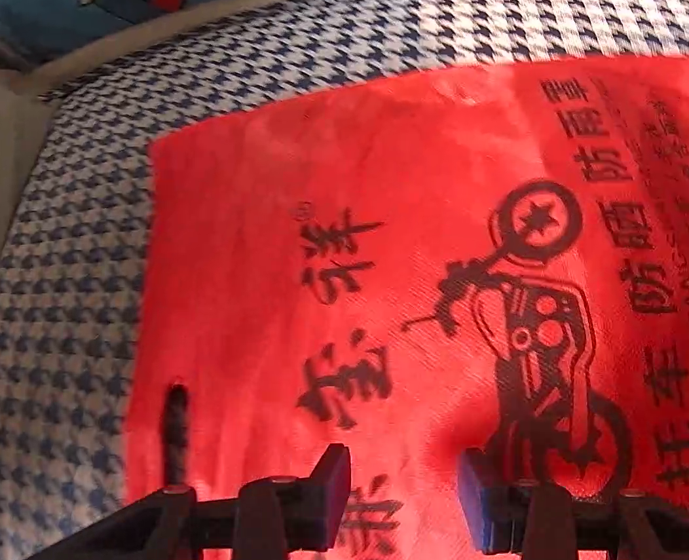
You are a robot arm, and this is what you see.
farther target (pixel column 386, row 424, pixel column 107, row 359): pixel column 107, row 359
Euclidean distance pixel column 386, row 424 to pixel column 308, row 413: 32 mm
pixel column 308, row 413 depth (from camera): 193 mm
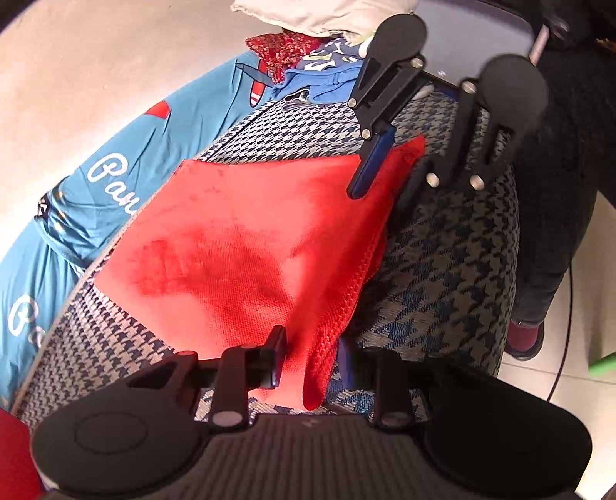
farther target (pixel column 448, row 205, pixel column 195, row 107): pixel column 195, row 107
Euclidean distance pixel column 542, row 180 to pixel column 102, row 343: 554 mm
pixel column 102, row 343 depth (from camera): 276 mm
